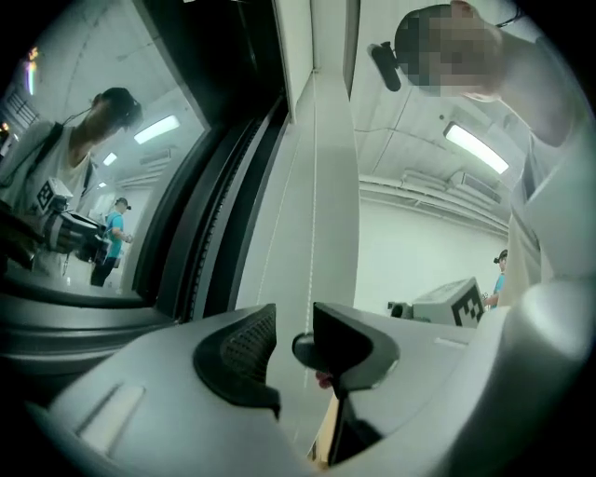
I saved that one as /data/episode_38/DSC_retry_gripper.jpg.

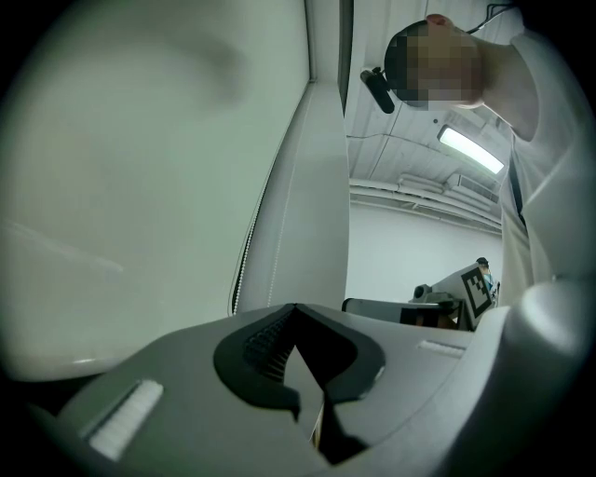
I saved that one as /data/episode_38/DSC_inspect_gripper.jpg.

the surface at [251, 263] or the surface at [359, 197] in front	The surface at [251, 263].
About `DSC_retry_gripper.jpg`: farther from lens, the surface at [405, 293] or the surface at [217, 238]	The surface at [405, 293].
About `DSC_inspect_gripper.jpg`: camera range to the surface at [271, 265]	12 inches.
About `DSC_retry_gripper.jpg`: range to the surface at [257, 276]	11 inches.
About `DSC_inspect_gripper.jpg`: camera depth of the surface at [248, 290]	11 inches.
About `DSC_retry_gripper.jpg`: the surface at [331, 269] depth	10 inches.
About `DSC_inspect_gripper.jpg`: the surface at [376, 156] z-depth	64 inches.
